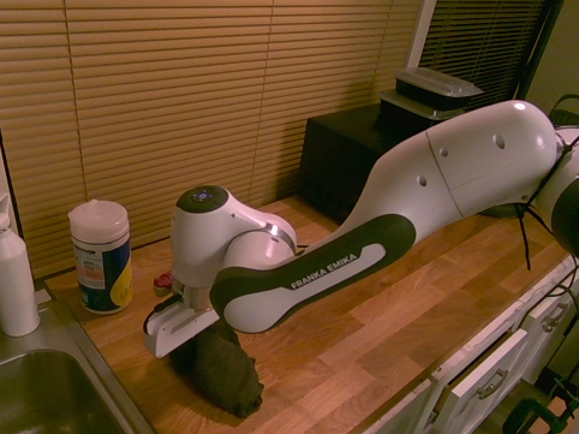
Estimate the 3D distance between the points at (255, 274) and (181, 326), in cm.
21.8
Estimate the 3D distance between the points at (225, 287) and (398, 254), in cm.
20.3
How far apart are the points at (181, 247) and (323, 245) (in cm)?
20.5
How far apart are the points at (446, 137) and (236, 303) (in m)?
0.30
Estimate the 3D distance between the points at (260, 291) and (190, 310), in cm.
19.8
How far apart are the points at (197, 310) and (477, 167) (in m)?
0.44
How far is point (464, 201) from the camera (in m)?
0.52
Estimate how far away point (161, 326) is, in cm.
70.2
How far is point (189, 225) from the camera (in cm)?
62.6
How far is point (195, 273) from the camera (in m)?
0.68
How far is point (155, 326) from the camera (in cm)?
70.7
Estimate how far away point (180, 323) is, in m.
0.74
